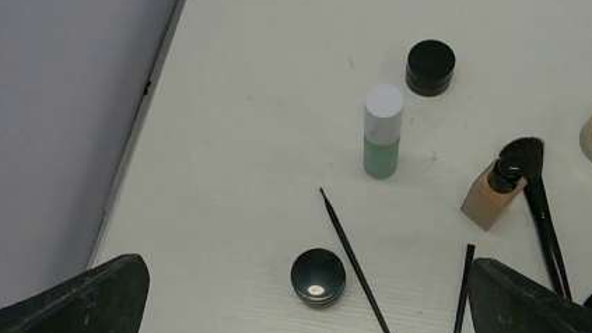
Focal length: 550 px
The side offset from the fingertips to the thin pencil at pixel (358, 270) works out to 3.2 centimeters right.
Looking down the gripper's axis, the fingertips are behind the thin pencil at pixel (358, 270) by 17.7 centimeters.
